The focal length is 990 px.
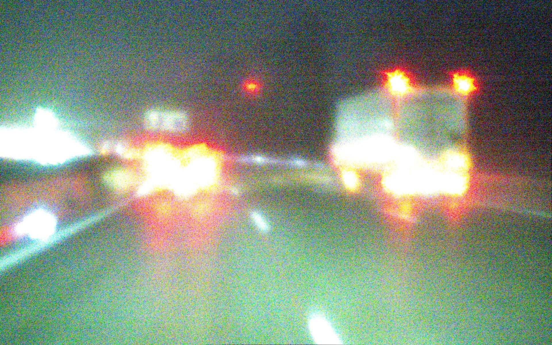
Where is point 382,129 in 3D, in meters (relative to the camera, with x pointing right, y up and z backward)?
(3.55, 1.30, -32.23)

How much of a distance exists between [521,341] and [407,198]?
2416 centimetres

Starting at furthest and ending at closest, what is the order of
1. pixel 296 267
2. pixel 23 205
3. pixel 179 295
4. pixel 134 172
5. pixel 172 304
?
pixel 134 172 > pixel 23 205 > pixel 296 267 > pixel 179 295 > pixel 172 304

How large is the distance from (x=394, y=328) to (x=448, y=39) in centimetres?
2433

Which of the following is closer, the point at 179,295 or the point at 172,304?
the point at 172,304

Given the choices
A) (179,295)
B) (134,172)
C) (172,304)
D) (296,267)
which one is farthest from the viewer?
(134,172)

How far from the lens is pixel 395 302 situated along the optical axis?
10.3 metres

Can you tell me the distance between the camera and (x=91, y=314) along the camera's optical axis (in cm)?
956

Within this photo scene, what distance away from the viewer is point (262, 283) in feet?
38.5

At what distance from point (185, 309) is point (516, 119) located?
24.1 m

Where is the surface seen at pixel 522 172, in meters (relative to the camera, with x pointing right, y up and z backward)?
(8.05, -0.13, -31.90)

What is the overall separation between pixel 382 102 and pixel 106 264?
64.2 ft

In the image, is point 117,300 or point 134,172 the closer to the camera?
point 117,300

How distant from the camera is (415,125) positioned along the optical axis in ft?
105

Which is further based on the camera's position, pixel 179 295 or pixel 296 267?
pixel 296 267

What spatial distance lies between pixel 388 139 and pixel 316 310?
2285 centimetres

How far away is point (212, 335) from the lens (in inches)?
337

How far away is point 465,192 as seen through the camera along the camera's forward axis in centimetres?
3221

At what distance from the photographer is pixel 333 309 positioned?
9.87 meters

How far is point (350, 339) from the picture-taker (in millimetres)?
8184

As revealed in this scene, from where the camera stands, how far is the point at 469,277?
40.8 ft

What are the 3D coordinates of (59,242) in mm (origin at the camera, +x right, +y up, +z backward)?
(-3866, -1309, -17753)

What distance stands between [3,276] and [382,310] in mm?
5288
